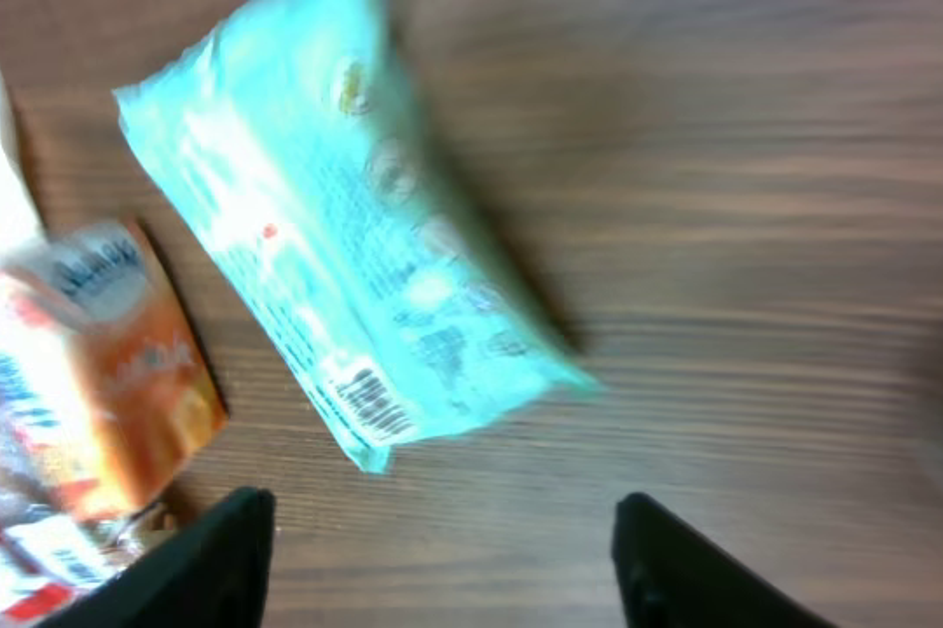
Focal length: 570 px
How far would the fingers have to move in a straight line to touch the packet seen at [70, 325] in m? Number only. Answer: 0.113
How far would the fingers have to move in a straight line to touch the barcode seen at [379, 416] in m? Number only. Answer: 0.062
